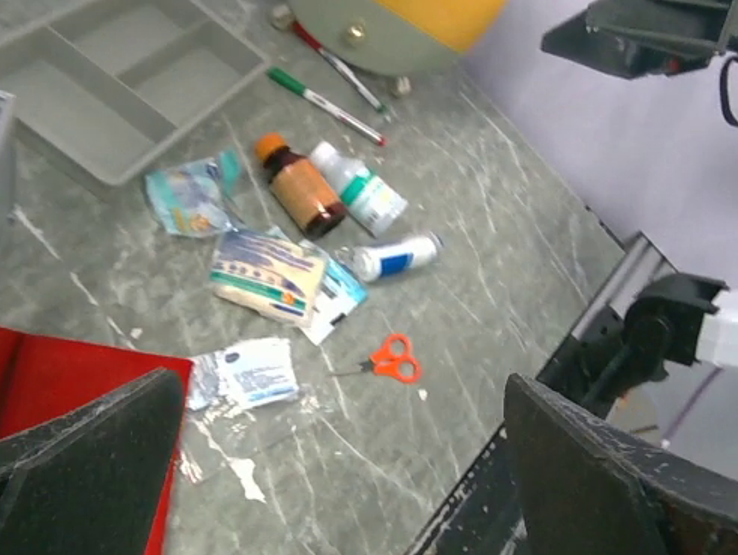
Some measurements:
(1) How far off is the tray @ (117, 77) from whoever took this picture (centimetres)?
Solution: 50.3
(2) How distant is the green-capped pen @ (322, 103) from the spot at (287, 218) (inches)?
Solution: 6.4
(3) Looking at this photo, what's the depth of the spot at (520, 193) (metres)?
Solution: 0.748
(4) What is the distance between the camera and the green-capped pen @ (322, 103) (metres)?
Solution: 0.635
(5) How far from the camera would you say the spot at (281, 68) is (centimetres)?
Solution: 64.5
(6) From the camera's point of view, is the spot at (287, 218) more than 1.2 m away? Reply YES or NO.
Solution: NO.
